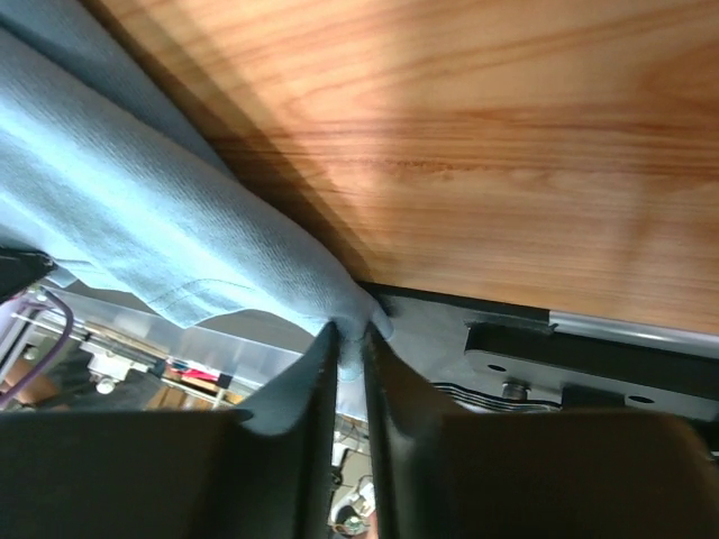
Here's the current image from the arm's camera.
(1) Guess how far the spot at x=373, y=99 is from the lens.
Solution: Roughly 6.8 centimetres.
(2) The spot at x=677, y=92 from the spot at x=469, y=106, distance?
Solution: Looks like 2.5 centimetres.
(3) Estimate how far from the lens the spot at x=387, y=69 is.
Solution: That's 6.2 centimetres.
